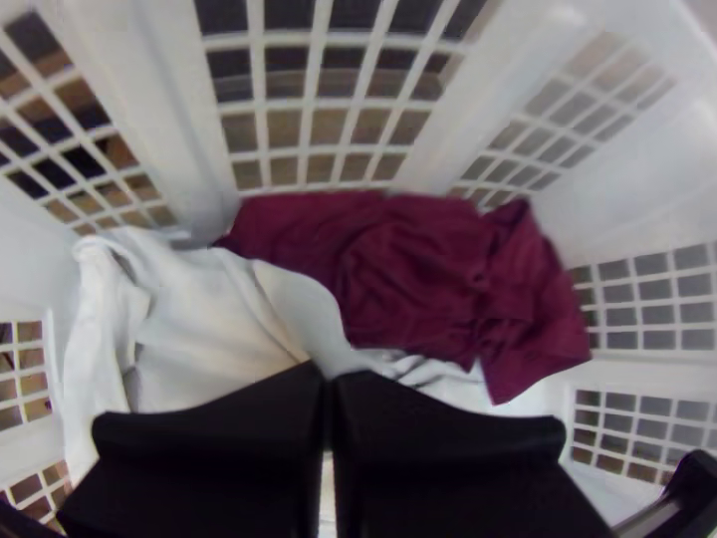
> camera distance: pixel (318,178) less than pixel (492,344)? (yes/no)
Yes.
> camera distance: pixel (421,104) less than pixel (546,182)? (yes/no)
Yes.
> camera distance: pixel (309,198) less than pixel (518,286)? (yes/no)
Yes.
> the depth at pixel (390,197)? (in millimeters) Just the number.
221
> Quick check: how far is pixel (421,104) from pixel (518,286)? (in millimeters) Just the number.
180
